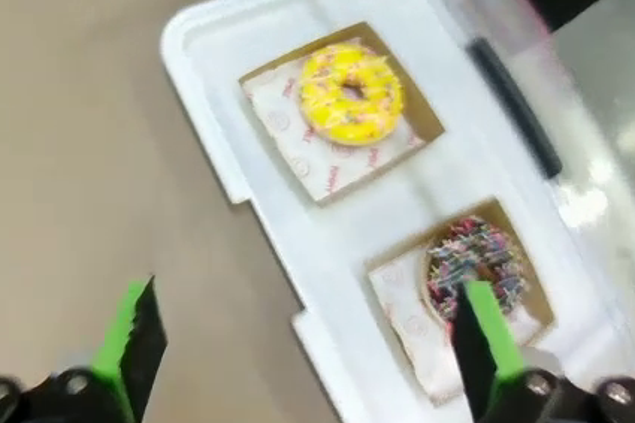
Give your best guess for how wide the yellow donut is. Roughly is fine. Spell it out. Ninety-two millimetres
